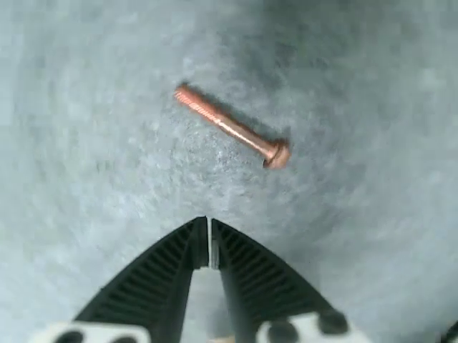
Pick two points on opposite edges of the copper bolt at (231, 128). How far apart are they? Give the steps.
Physical size ≈ 7.7 cm
Edges: (174, 97), (287, 159)
Size in the image = √((287 − 174)² + (159 − 97)²) = 129 px
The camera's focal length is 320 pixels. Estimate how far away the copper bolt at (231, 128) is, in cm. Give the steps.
Depth = focal length × physical size / size in the image = 320 × 7.7 / 129 = 19.1 cm
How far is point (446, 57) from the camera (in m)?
0.180
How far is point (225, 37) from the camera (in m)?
0.173
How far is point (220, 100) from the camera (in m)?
0.186
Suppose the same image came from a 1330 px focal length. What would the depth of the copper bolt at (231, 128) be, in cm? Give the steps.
Depth = focal length × physical size / size in the image = 1330 × 7.7 / 129 = 79.4 cm
